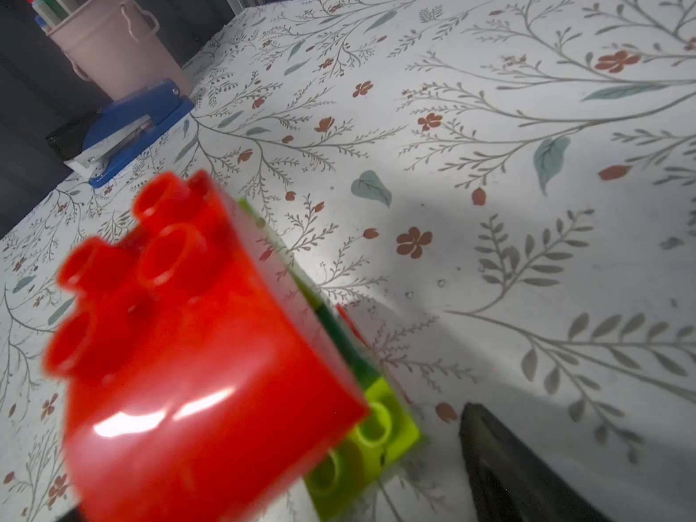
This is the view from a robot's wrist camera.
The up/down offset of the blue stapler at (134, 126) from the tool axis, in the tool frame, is 56 millimetres up.
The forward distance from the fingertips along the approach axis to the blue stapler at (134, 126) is 304 millimetres.
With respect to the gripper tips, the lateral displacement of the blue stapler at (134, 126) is 238 millimetres to the left.
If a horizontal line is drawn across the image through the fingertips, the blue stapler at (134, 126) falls above it.
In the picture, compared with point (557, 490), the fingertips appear higher.
